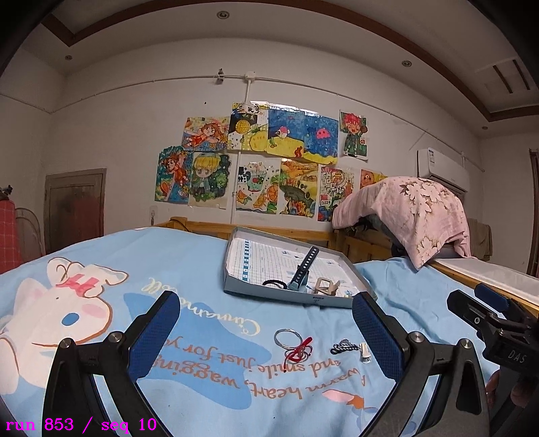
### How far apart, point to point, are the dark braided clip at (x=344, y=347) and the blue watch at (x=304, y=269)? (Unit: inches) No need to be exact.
6 inches

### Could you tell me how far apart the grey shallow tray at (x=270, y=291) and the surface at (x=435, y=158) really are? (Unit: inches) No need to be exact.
70 inches

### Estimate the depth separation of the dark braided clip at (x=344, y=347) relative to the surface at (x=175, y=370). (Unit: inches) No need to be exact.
4 inches

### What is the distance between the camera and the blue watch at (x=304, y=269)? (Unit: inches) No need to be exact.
15 inches

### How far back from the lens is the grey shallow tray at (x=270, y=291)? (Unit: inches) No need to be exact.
15 inches

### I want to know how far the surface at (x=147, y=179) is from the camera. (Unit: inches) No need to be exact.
48 inches

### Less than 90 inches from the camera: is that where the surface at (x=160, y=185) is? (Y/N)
Y

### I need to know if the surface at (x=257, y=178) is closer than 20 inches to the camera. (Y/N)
N

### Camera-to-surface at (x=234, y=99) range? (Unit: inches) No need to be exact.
47 inches

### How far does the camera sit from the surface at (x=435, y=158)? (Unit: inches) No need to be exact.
48 inches

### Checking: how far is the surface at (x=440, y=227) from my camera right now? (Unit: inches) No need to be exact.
23 inches

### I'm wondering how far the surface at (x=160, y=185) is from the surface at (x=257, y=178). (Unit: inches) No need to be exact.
25 inches

